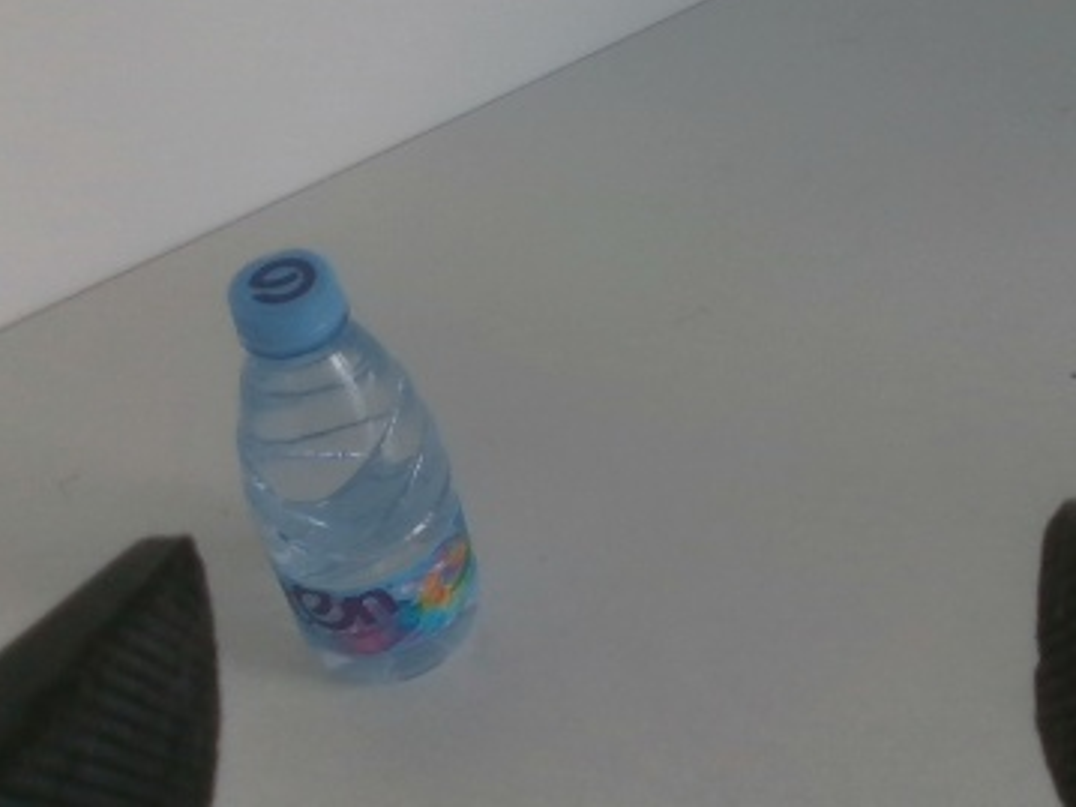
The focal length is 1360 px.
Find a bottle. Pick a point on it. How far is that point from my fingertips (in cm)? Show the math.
Where the fingertips would meet: at (642, 620), depth ~ 11.9 cm
Bottle: at (340, 445), depth ~ 42.3 cm
Forward = object depth - fingertip depth = 42.3 - 11.9 = 30.4 cm
Right of the fingertips ~ -8.4 cm
Down from the fingertips ~ 2.5 cm
Straight-line distance = sqrt(forward**2 + right**2 + down**2) = sqrt(30.4**2 + (-8.4)**2 + 2.5**2) = 31.6 cm
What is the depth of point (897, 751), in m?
0.43
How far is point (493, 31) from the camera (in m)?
0.73
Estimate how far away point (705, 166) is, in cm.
68.9
